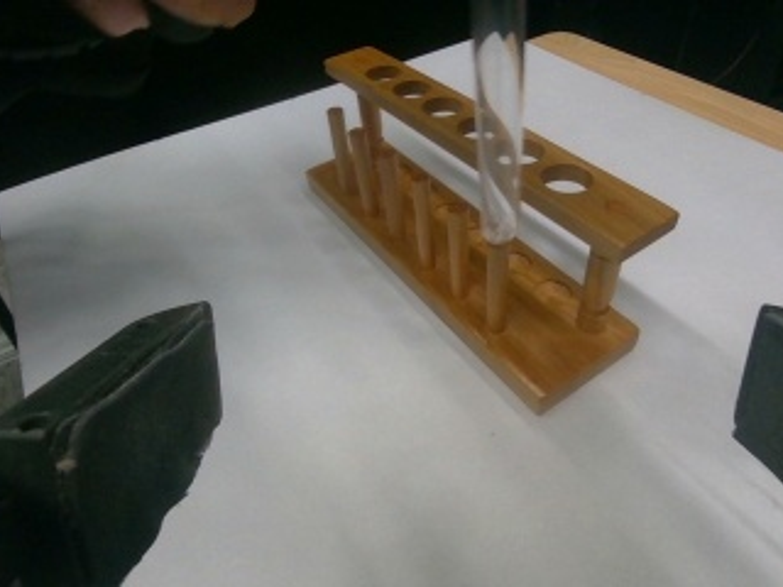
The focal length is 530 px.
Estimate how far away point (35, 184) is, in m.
0.422
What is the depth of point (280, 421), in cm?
25.4
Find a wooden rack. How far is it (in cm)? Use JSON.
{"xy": [561, 336], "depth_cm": 26.2}
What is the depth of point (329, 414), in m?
0.255
